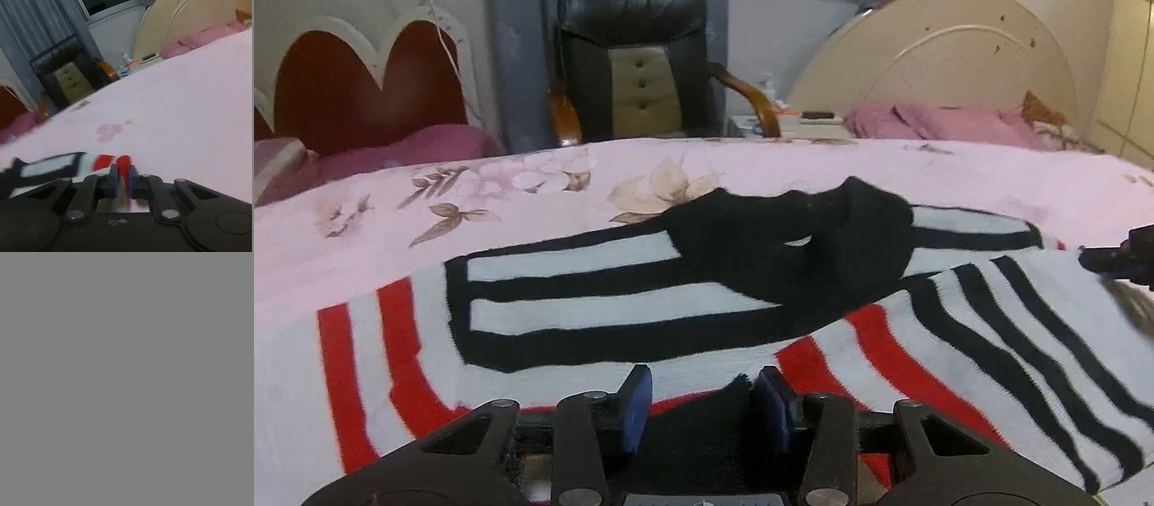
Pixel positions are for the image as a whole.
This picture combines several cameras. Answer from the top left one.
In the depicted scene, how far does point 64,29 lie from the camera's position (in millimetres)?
1107

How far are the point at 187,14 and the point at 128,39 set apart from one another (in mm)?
658

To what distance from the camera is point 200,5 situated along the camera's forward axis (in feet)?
3.79

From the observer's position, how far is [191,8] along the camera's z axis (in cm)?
117.4

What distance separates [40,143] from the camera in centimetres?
28.7

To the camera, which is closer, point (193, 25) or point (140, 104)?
point (140, 104)

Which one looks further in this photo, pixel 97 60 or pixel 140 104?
pixel 97 60

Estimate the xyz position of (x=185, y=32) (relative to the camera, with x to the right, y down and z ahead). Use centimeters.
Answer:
(58.7, -93.0, 133.3)

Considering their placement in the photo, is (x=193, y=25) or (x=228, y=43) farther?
(x=193, y=25)

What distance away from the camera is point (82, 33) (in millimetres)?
1134

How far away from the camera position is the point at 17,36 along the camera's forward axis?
100.1cm

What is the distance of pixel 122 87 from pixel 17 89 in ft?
4.96

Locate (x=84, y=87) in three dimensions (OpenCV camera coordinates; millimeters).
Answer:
(-328, -308, 1236)

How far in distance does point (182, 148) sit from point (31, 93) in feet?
5.06

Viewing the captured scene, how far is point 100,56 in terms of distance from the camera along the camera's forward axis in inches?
49.84

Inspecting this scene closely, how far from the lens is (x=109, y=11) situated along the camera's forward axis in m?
1.23

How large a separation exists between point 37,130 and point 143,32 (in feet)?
4.48
